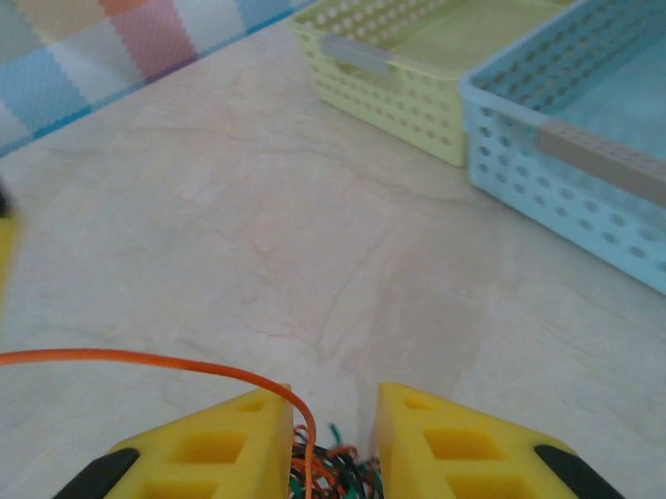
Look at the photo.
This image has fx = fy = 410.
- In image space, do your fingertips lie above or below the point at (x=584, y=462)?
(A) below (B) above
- (B)
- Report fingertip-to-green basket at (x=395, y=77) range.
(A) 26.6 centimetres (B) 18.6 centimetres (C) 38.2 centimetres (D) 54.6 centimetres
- (A)
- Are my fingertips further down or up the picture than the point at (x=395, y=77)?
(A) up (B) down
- (B)
